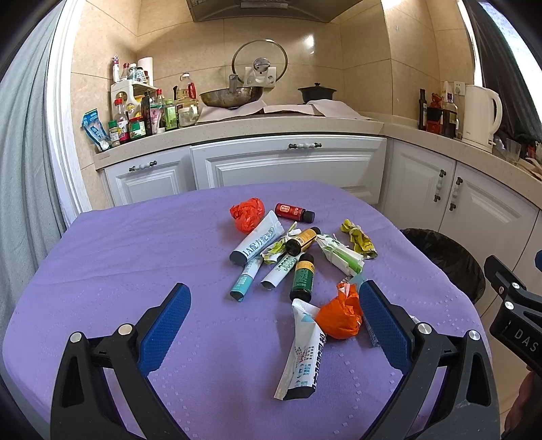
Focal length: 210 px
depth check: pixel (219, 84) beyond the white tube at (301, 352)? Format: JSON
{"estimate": true}
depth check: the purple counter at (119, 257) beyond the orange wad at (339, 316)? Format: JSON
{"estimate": true}
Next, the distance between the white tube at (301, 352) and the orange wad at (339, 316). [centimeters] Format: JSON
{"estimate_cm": 4.4}
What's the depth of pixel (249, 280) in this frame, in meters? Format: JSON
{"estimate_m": 0.234}
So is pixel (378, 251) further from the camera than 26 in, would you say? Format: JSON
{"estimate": false}
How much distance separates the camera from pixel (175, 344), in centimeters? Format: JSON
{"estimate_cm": 16.9}
